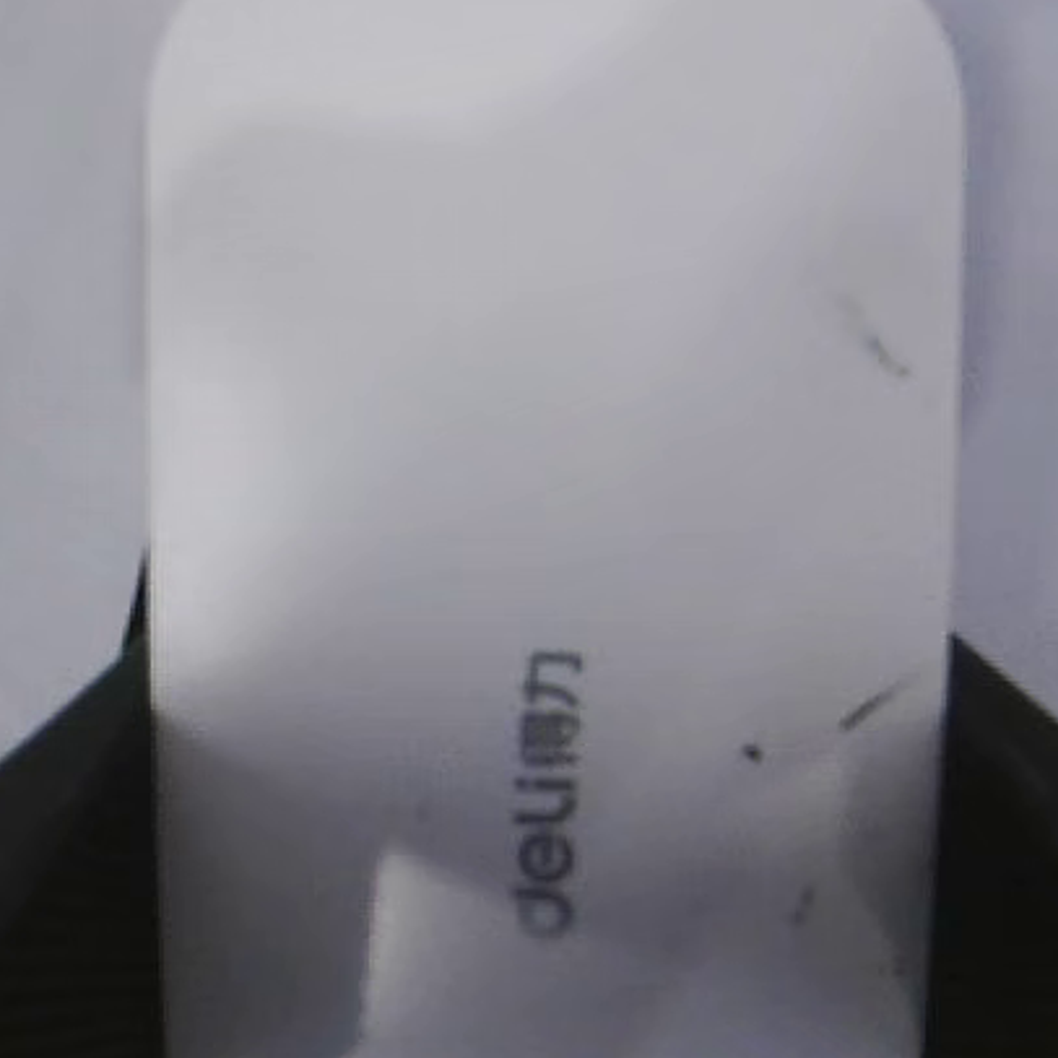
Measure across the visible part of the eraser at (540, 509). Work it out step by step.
True size ≈ 6.0 cm
Opposite edges: (149, 509), (952, 509)
Size in pixels = 952 − 149 = 803 px
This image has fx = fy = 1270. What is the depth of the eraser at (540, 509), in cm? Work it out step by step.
Distance from the camera = focal length × true size / size in pixels = 1270 × 6.0 / 803 = 9.5 cm
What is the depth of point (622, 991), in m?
0.098
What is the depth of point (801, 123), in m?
0.094
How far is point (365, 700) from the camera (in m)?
0.097
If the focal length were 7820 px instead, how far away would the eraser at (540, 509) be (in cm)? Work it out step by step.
Distance from the camera = focal length × true size / size in pixels = 7820 × 6.0 / 803 = 58.4 cm
